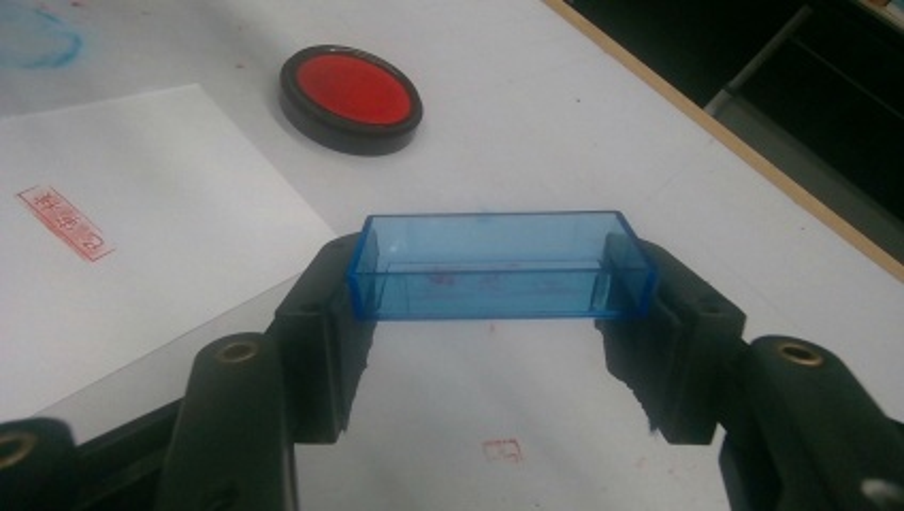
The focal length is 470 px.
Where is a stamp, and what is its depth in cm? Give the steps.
Pixel: (60, 218)
Endpoints: (54, 233), (77, 208)
Span in the image = √((77 − 54)² + (233 − 208)²) = 34 px
Physical span ≈ 1.0 cm
Depth = focal length × physical span ÷ span in the image = 470 × 1.0 ÷ 34 = 13.8 cm
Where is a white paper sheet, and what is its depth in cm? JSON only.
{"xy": [205, 224], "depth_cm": 16.4}
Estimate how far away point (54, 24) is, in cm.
19.6
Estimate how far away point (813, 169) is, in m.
1.354
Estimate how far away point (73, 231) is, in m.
0.146
